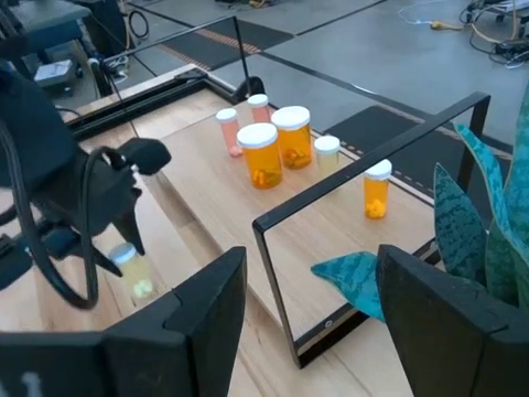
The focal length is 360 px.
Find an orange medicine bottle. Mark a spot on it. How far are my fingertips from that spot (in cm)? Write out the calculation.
Where the fingertips would meet: at (315, 261), depth ≈ 10.9 cm
Orange medicine bottle: at (289, 119), depth ≈ 41.2 cm
Ahead = object depth - fingertip depth = 41.2 - 10.9 = 30.3 cm
Right of the fingertips ≈ 0.0 cm
Down from the fingertips ≈ -11.1 cm
Straight-line distance = √(ahead² + right² + down²) = √(30.3² + 0.0² + (-11.1)²) = 32.3 cm
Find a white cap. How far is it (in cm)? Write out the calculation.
Position in the image: (257, 136)
Edges: (237, 135), (277, 135)
Apparent span = 277 - 237 = 40 px
Real span ≈ 4.6 cm
Depth = focal length × real span / apparent span = 360 × 4.6 / 40 = 41.4 cm
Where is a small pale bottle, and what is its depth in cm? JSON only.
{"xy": [325, 142], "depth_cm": 37.4}
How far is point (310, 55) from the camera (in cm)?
317.3
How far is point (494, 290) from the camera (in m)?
0.196
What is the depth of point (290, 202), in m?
0.206
